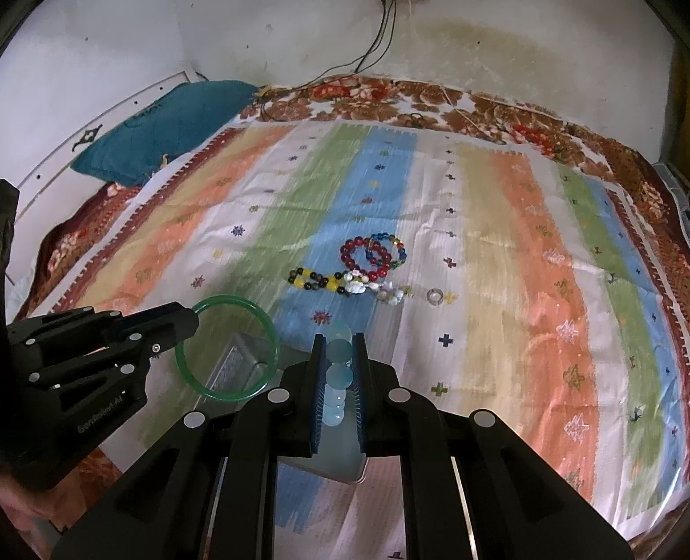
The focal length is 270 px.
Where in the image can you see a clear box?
(240,362)

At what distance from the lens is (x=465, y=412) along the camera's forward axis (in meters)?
0.226

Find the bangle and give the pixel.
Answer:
(237, 301)

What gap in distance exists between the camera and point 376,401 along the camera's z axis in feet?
0.248

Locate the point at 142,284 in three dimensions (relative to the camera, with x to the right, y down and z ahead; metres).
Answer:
(-0.329, 0.008, 0.356)

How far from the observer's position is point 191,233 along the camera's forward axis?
1.392 feet

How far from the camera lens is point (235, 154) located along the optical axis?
61.6 cm

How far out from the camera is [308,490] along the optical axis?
18.9 cm

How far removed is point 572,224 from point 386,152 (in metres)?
0.438

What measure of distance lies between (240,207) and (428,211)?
0.328 metres

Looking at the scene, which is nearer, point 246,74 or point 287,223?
point 287,223

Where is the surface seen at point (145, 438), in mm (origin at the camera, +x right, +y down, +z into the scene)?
(-223, 178, 206)

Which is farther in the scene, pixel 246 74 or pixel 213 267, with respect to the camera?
pixel 246 74

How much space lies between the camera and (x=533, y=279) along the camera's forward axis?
32.5 centimetres

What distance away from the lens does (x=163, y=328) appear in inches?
4.89

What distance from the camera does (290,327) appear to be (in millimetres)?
307

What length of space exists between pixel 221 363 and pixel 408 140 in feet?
2.049

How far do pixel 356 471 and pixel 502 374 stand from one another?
0.629 ft

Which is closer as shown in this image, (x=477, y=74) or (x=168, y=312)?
(x=168, y=312)
